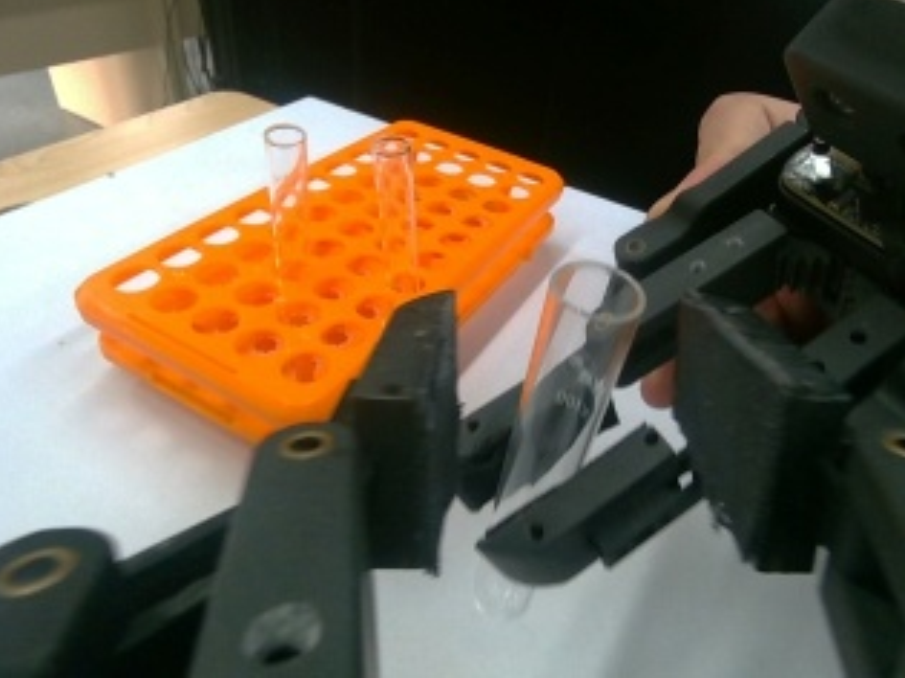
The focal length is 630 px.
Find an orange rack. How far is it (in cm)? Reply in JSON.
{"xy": [239, 311], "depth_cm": 25.2}
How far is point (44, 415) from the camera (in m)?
0.260
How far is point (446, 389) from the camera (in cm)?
8.7
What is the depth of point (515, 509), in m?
0.122
